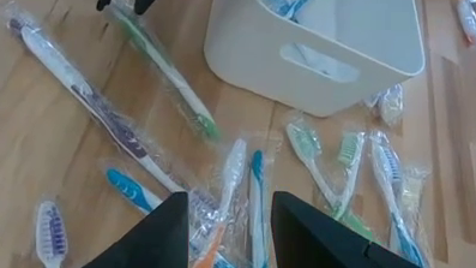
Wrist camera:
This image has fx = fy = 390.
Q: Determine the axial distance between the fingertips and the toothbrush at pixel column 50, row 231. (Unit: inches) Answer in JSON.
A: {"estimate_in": 3.0}
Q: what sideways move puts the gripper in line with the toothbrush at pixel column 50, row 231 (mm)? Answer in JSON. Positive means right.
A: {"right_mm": -89}
